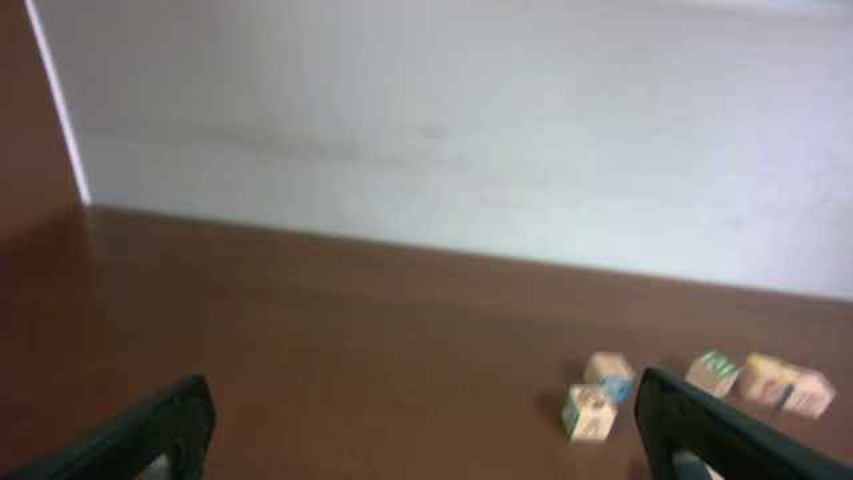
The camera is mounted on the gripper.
Q1. If we cropped this photo down to only its left half, would the blue-faced cube at pixel (x=608, y=372) still be in it?
A1. no

Q2. From the camera's perspective, should a hand pushing the blue-faced cube at pixel (x=608, y=372) sideways toward the gripper start on its left or right side?
A2. right

